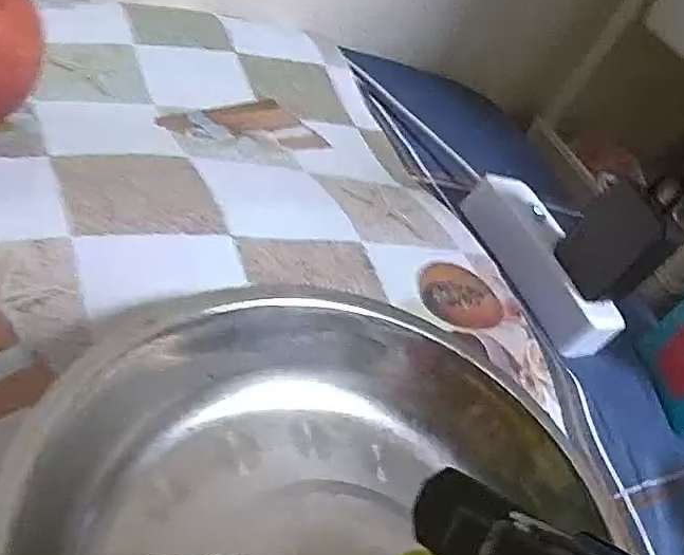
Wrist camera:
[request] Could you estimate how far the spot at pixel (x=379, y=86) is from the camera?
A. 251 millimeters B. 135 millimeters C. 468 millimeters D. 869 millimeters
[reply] C
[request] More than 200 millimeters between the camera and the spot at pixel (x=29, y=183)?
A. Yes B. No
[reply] A
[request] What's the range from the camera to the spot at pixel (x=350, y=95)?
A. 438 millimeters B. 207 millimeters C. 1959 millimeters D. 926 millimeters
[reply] A
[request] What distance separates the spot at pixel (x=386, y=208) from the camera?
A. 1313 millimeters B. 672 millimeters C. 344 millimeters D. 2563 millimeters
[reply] C
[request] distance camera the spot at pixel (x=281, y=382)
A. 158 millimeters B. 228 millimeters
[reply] B
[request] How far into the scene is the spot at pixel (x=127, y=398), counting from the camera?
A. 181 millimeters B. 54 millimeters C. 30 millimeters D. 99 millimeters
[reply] A
